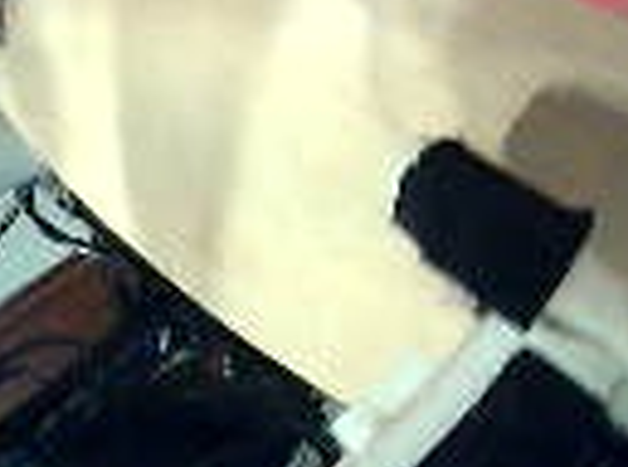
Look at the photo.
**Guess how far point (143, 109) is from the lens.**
It's about 134 mm away.

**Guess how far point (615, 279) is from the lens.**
It's about 78 mm away.

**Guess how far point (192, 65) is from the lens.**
It's about 107 mm away.

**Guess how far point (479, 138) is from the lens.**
It's about 77 mm away.

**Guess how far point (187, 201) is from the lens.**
It's about 151 mm away.

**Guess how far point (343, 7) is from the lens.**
It's about 73 mm away.

